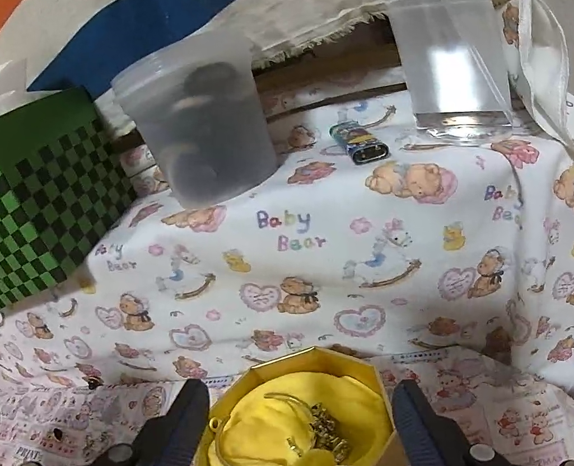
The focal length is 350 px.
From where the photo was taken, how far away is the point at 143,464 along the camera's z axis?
62mm

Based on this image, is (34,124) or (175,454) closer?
(175,454)

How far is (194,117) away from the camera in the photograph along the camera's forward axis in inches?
7.53

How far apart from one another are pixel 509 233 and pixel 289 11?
0.192m

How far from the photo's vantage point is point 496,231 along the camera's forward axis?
181 mm

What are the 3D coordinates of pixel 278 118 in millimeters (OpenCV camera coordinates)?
(-8, -96, 278)

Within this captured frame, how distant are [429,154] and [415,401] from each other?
0.137 metres

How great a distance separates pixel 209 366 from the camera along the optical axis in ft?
0.886

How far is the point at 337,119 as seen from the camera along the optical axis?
0.265 metres

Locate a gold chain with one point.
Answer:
[330,431]

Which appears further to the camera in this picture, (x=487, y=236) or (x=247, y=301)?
(x=247, y=301)

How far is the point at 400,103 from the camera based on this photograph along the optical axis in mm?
252

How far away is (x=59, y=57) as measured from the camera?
23.0 centimetres

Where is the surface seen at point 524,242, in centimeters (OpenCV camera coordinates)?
(13.8, -0.1, 16.7)

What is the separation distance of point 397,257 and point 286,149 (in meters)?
0.134

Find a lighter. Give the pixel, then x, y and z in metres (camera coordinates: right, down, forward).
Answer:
(360, 142), at (0.044, -0.056, 0.200)

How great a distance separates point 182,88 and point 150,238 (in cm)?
9.8

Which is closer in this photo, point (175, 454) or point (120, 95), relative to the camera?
point (175, 454)

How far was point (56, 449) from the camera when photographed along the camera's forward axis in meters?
0.235
